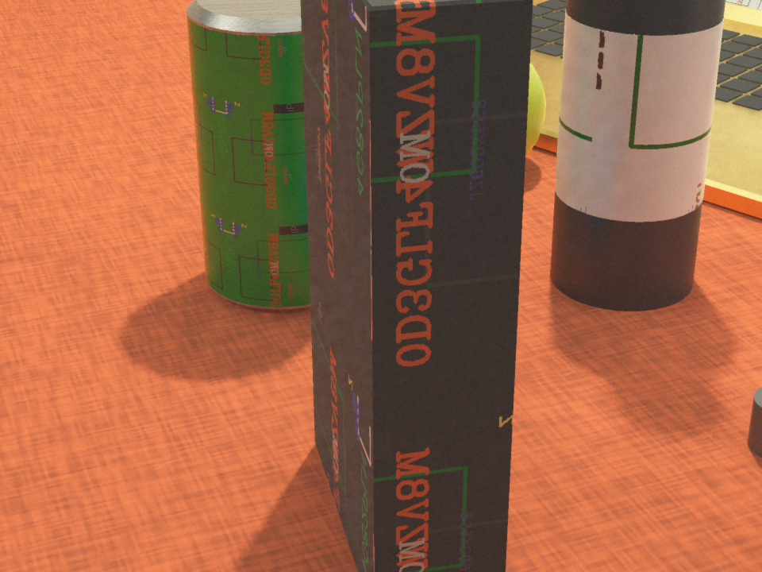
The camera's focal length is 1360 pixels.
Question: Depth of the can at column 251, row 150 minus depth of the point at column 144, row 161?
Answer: -7 inches

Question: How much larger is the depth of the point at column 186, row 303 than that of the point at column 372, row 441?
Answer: 8 inches

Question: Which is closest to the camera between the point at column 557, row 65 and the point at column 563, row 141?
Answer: The point at column 563, row 141

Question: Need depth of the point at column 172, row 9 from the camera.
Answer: 37 inches

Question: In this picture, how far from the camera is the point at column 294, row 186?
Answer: 21 inches

